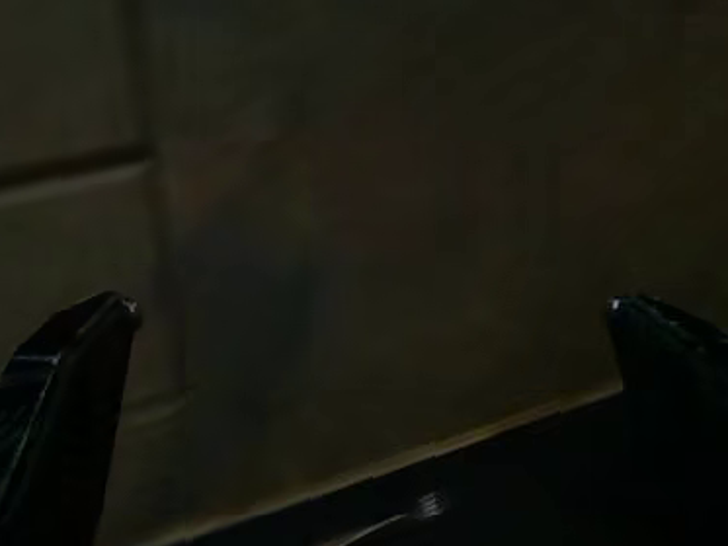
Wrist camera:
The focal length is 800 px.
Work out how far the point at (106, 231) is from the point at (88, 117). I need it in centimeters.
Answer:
about 8.0 cm
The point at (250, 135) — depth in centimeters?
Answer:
about 42.2 cm
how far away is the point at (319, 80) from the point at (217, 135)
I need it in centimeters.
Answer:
about 6.0 cm
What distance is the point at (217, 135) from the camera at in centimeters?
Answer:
about 41.3 cm
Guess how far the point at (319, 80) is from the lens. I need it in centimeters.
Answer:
about 41.2 cm
